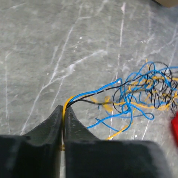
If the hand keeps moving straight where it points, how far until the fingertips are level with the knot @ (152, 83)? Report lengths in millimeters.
Around 188 mm forward.
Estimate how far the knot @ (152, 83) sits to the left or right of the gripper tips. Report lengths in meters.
Should be 0.208 m right.
